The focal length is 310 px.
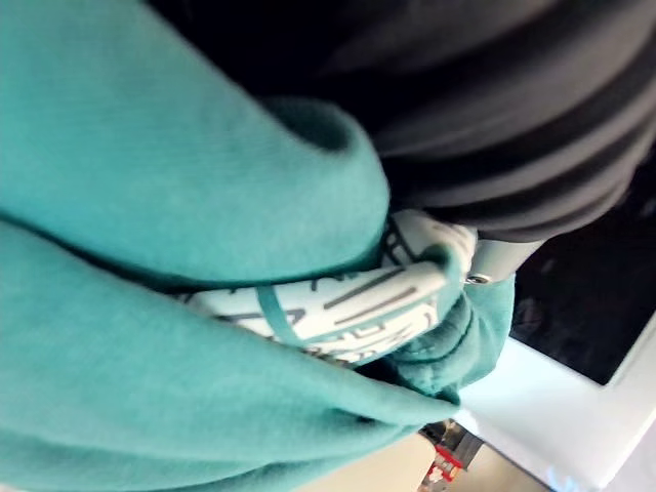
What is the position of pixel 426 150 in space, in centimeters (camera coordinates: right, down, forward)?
(2.3, -2.6, 7.5)

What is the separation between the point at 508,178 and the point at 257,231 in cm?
6.4

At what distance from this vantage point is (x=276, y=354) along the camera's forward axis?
0.209 ft

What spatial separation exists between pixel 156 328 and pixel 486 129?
81 millimetres

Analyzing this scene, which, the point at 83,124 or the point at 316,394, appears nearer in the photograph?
the point at 83,124

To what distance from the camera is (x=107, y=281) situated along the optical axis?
0.05 metres

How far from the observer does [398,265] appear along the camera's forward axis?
0.07 meters

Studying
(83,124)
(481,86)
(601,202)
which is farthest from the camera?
(601,202)

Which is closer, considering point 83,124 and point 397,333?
point 83,124

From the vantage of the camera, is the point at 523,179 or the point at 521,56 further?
the point at 523,179

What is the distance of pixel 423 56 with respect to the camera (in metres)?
0.06

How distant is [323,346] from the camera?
68 mm

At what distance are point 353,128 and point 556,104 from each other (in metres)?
0.05

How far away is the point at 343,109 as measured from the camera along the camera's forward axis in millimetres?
69

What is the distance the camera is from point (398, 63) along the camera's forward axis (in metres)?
0.06

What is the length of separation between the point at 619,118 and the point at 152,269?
10.5cm

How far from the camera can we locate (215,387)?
6.1 cm

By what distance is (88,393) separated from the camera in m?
0.05

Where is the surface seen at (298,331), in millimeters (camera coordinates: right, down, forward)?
(-7, 15, 64)

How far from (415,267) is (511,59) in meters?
0.05

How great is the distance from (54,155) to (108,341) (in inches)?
1.17

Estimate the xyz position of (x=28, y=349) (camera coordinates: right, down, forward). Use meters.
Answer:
(-0.046, 0.014, 0.046)

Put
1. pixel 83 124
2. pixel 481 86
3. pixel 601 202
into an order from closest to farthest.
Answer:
1. pixel 83 124
2. pixel 481 86
3. pixel 601 202
